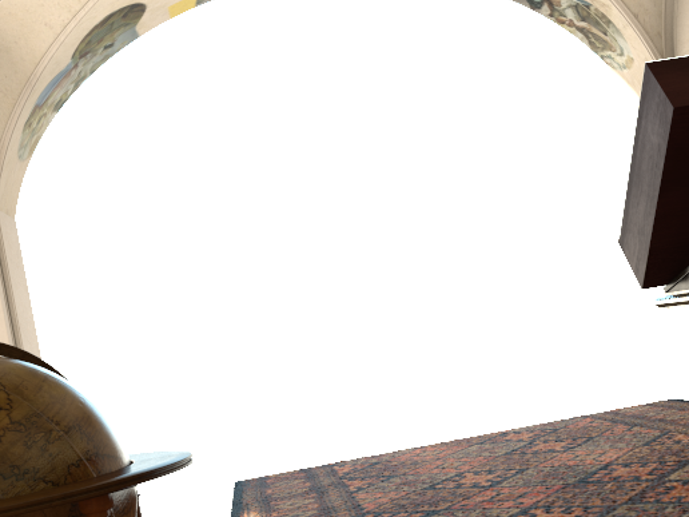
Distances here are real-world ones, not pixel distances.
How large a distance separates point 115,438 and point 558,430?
26.5 feet

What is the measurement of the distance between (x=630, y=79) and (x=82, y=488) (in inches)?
751

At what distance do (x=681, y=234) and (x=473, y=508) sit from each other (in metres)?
3.69

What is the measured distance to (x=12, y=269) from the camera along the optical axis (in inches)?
753

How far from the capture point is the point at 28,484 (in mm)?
3160

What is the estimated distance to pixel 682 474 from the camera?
7.29 metres

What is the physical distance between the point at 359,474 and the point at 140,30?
473 inches

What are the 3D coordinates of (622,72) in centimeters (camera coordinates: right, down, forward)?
(489, -324, 2098)

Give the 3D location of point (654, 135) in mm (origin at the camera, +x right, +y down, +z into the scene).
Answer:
(1043, -410, 3991)

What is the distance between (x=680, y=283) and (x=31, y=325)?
1684cm

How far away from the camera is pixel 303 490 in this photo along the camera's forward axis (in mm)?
9980

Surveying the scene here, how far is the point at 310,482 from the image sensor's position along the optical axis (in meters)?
10.5

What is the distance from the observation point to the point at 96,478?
10.5 feet

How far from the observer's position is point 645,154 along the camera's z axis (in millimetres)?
4105

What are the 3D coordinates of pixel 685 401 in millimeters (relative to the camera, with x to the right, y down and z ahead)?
(3415, 1425, 11645)

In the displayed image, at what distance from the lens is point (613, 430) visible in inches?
405

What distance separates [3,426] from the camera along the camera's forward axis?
3.21m

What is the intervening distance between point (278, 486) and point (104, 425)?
286 inches
